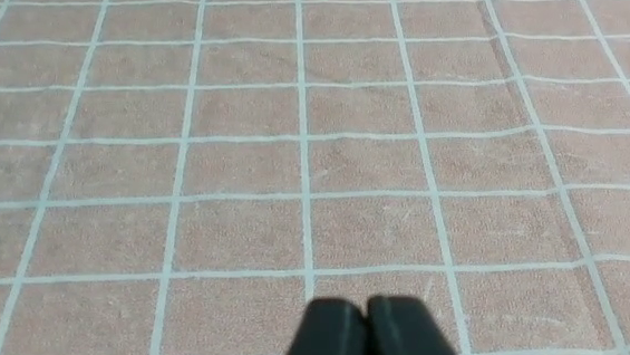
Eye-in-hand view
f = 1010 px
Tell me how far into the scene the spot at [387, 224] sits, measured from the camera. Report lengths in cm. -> 37 centimetres
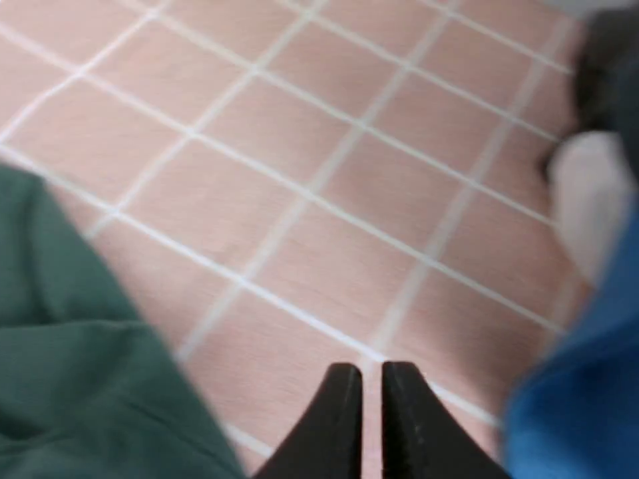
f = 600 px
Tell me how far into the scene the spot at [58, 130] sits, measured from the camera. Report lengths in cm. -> 20 centimetres
